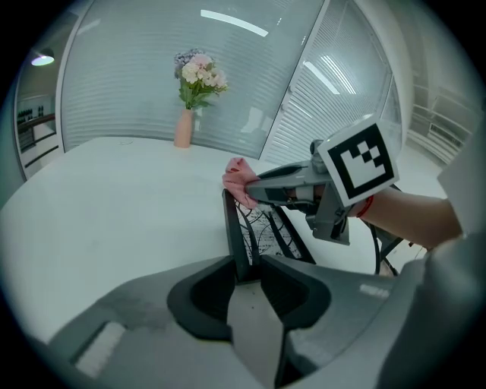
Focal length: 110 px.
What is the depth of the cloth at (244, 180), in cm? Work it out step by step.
True span ≈ 5.0 cm
Edges: (232, 193), (253, 172)
Span in pixels = √((253 - 232)² + (193 - 172)²) = 30 px
Depth = focal length · true span / span in pixels = 110 · 5.0 / 30 = 18.3 cm
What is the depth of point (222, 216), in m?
0.17
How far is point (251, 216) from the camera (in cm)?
17.2
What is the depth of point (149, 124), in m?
0.33
